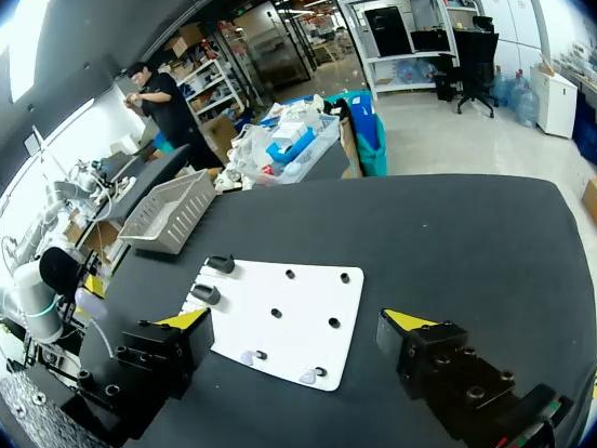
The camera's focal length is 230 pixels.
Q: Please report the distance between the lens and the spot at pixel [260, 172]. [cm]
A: roughly 71.5cm
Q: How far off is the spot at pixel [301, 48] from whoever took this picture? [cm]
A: roughly 404.7cm
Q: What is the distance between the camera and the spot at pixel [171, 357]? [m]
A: roughly 0.059m
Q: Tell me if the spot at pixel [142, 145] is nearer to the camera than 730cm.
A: yes
